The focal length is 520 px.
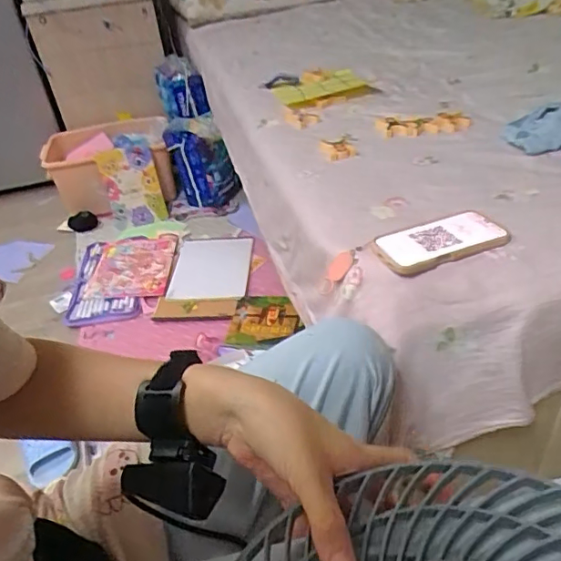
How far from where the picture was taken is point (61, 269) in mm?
1602

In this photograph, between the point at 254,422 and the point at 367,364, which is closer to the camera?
the point at 254,422

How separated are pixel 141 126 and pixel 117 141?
0.467 feet

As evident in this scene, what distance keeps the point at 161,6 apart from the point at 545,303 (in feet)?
6.362

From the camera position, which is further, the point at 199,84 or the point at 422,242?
the point at 199,84

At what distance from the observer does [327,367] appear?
0.516 metres

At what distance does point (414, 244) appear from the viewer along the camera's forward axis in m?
0.637

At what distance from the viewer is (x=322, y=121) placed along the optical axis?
1025mm

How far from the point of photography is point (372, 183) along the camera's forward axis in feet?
2.563

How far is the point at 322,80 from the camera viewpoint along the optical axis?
1201 millimetres

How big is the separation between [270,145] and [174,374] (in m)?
0.703

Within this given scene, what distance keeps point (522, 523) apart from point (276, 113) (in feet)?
3.008

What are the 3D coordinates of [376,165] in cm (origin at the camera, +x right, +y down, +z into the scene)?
(15.3, -18.3, 83.4)

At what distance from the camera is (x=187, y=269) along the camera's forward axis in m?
1.671

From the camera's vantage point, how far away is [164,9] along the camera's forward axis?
2.017 m

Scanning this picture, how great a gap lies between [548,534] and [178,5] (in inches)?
83.64

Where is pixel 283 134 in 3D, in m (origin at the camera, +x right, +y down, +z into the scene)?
(0.006, -0.277, 0.994)

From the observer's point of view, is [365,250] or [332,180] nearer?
[365,250]

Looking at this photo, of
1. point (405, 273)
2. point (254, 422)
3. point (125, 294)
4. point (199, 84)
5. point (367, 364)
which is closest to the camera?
point (254, 422)

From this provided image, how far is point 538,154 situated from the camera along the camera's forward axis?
32.75 inches

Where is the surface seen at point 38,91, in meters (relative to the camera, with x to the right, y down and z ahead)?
(-0.856, -0.669, 1.854)

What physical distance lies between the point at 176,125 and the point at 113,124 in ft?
1.103

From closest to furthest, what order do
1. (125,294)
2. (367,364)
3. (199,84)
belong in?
(367,364) < (125,294) < (199,84)
